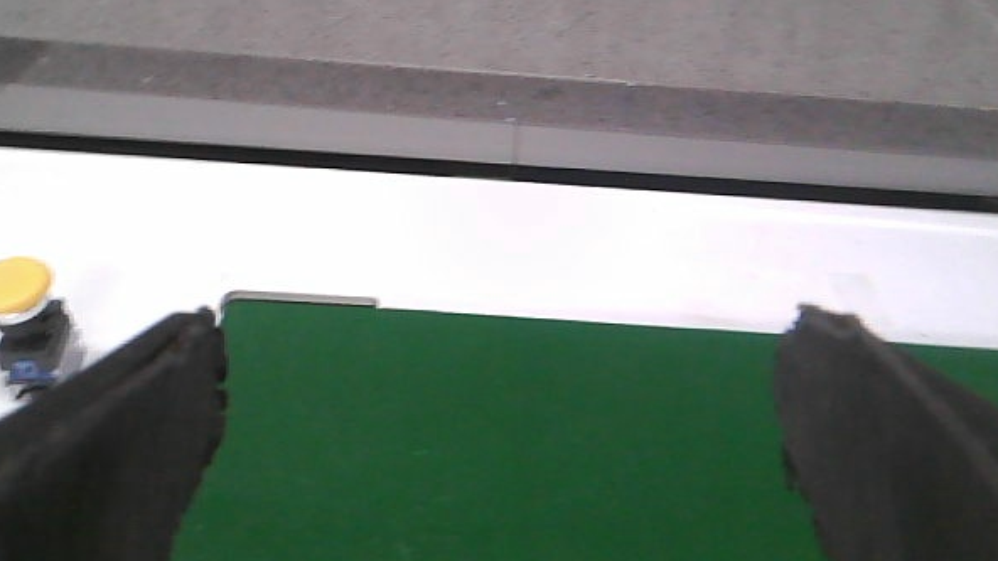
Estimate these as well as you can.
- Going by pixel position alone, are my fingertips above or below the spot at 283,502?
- above
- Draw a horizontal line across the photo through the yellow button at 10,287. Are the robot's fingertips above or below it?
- below
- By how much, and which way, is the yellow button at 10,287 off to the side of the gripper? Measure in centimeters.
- left: 24.3cm
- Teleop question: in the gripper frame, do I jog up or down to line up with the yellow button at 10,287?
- down
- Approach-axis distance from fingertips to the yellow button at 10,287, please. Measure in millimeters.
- about 280mm
